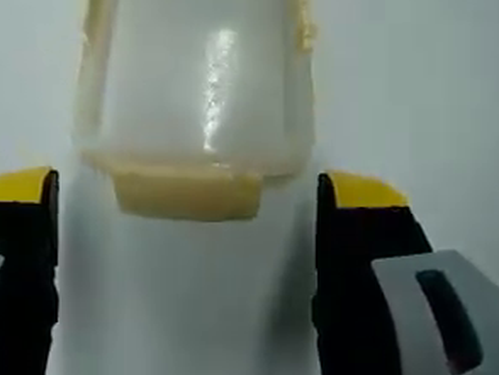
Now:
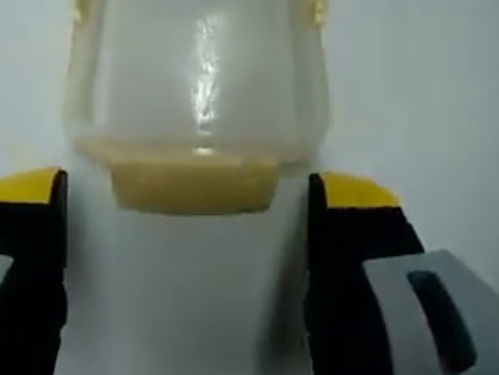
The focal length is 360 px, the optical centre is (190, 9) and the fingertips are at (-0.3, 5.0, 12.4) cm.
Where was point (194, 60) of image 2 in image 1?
[195, 77]
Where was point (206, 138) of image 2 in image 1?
[200, 152]
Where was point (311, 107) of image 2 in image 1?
[298, 126]
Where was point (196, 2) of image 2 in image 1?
[198, 23]
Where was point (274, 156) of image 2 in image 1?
[260, 171]
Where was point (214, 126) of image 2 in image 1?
[210, 140]
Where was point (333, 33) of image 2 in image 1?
[323, 53]
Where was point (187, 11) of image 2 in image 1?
[190, 31]
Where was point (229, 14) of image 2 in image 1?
[230, 32]
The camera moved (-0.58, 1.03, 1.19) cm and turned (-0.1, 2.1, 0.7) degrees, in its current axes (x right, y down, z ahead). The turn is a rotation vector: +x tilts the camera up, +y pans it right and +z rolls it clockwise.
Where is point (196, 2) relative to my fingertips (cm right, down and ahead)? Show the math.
Same point in image 1: (198, 23)
Lens distortion: small
Corrected for the turn = (198, 23) rotated by (0.1, -2.1, -0.7) degrees = (185, 22)
Shift in y = 22 - 2 = 20 px
Pixels from centre = 22 - 9 = 13 px
Depth = (focal length × move down - pixels from centre × move ahead) / shift = (360 × 1.03 - 13 × 1.19) / 20 = (370.8 - 15.47) / 20 = 355.33 / 20 = 17.8 cm
Right of the camera = (x - centre x) × depth / focal length = (196 - 190) × 17.8 / 360 = 0.3 cm
Down from the camera = (y - centre y) × depth / focal length = (2 - 9) × 17.8 / 360 = -0.3 cm
Offset = (right, down, depth) - fingertips = (0.3, -0.3, 17.8) - (-0.3, 5.0, 12.4) = (0.6, -5.3, 5.4) cm
Is that point where the fingertips would close? no
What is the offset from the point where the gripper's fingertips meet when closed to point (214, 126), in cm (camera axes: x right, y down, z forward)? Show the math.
Same point in image 1: (210, 140)
Lens distortion: small
Corrected for the turn = (210, 140) rotated by (0.1, -2.1, -0.7) degrees = (198, 139)
Shift in x = 198 - 214 = -16 px
Pixels from centre = 198 - 190 = 8 px
Depth = (focal length × move right - pixels from centre × move ahead) / shift = (360 × (-0.58) - 8 × 1.19) / (-16) = (-208.8 - 9.52) / (-16) = -218.32 / (-16) = 13.6 cm
Right of the camera ≈ 1.0 cm
Down from the camera ≈ 4.6 cm
Offset = (right, down, depth) - fingertips = (1.0, 4.6, 13.6) - (-0.3, 5.0, 12.4) = (1.3, -0.4, 1.2) cm
Is that point where the fingertips would close? maybe
